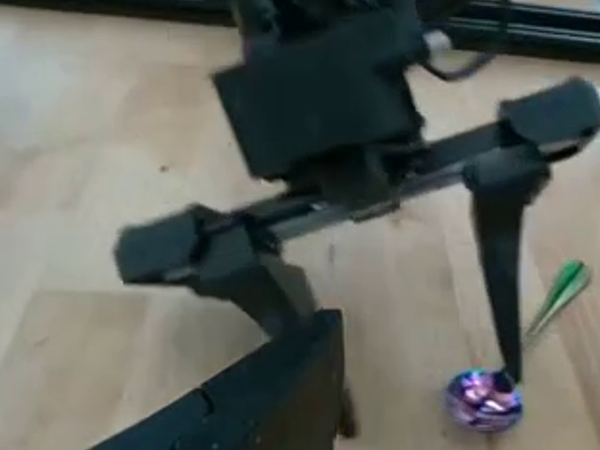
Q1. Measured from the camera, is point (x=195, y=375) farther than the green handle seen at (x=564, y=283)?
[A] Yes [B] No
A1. B

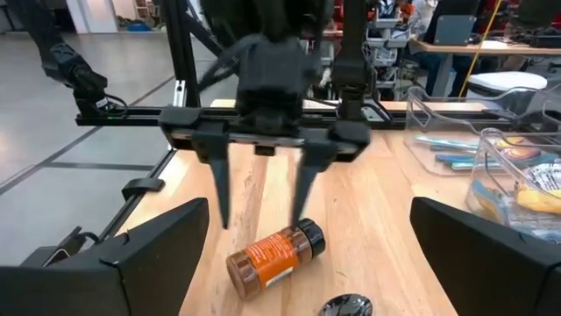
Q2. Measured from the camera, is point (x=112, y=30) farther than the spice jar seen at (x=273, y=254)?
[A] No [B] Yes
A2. B

